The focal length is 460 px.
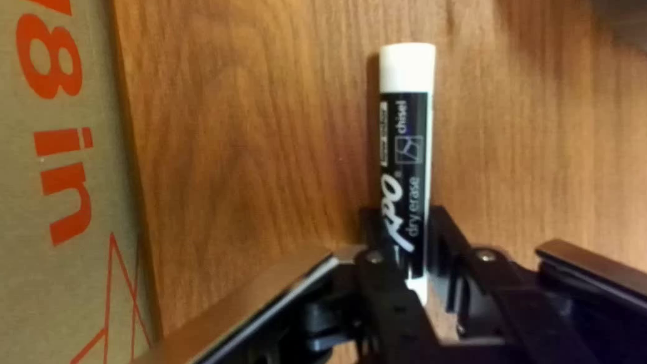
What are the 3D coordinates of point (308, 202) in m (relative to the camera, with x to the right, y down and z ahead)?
(-0.006, 0.008, 0.175)

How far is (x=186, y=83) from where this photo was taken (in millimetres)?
169

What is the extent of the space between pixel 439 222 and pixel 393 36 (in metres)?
0.068

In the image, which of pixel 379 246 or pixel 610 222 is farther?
pixel 610 222

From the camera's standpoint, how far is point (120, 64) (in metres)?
0.170

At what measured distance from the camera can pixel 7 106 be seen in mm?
115

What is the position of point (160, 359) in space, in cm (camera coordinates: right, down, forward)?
(-3.1, 3.4, 8.9)

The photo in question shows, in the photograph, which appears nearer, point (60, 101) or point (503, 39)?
point (60, 101)

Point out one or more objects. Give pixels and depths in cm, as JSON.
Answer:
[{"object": "dry-erase marker", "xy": [406, 140], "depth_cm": 15.2}, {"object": "wooden table", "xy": [253, 115], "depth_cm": 17.0}]

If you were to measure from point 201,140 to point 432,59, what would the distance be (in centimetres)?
8.7

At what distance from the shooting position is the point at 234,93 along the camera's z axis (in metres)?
0.169

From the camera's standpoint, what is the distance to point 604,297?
11.0 centimetres

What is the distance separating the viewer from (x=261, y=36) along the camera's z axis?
166mm

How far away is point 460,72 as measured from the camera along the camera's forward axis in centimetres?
16.7

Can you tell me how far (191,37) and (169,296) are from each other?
0.099 m

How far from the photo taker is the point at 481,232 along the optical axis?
17.6cm

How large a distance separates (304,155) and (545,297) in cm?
9.8

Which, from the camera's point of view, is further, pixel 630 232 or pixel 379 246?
pixel 630 232
